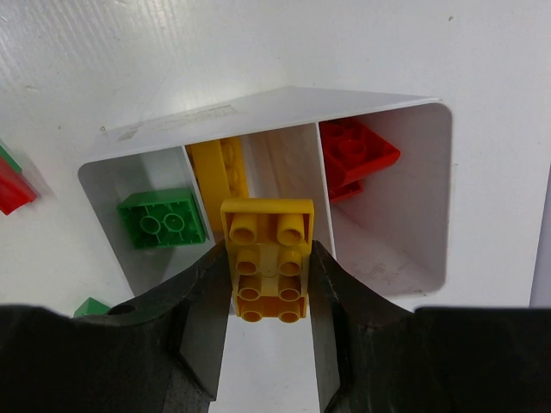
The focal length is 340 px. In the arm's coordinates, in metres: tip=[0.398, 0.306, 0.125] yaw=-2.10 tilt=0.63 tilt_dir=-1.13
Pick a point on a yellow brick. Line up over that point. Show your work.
Yellow brick: pixel (269, 232)
Going straight down, the gripper lands at: (270, 246)
Gap right in the picture ~ -0.004 m
Gap up in the picture ~ 0.011 m
Picture right, in the arm's axes = (cos(yaw), sin(yaw)) = (cos(-2.10), sin(-2.10)) = (-0.505, -0.863)
Picture up, in the arm's axes = (-sin(yaw), cos(yaw)) = (0.863, -0.505)
Move = gap right * picture right + gap up * picture up = -0.004 * (-0.505, -0.863) + 0.011 * (0.863, -0.505) = (0.012, -0.002) m
Target = tip + move = (0.398, 0.306) + (0.012, -0.002) = (0.410, 0.304) m
Distance to move = sqrt(0.012**2 + (-0.002)**2) = 0.012 m
Lined up before moving (within 0.02 m)? 0.012 < 0.02, so yes
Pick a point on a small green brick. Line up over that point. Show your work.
Small green brick: pixel (90, 305)
Going straight down, the gripper lands at: (270, 246)
Gap right in the picture ~ -0.099 m
Gap up in the picture ~ -0.080 m
Picture right, in the arm's axes = (cos(yaw), sin(yaw)) = (cos(-2.10), sin(-2.10)) = (-0.505, -0.863)
Picture up, in the arm's axes = (-sin(yaw), cos(yaw)) = (0.863, -0.505)
Move = gap right * picture right + gap up * picture up = -0.099 * (-0.505, -0.863) + (-0.080) * (0.863, -0.505) = (-0.019, 0.126) m
Target = tip + move = (0.398, 0.306) + (-0.019, 0.126) = (0.379, 0.432) m
Distance to move = sqrt((-0.019)**2 + 0.126**2) = 0.127 m
Lined up before moving (within 0.02 m)? 0.127 >= 0.02, so no
